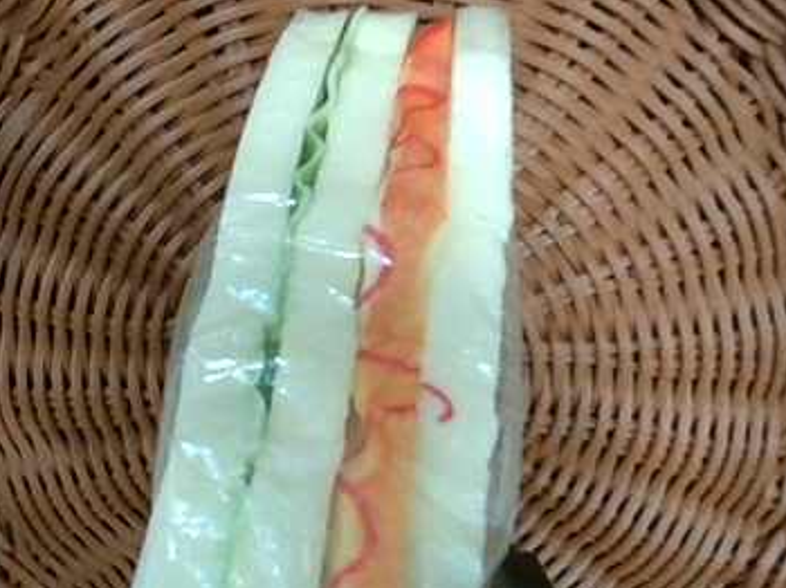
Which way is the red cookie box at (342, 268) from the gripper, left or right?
I don't see any red cookie box in this image.
Is there a sandwich in view?
Yep.
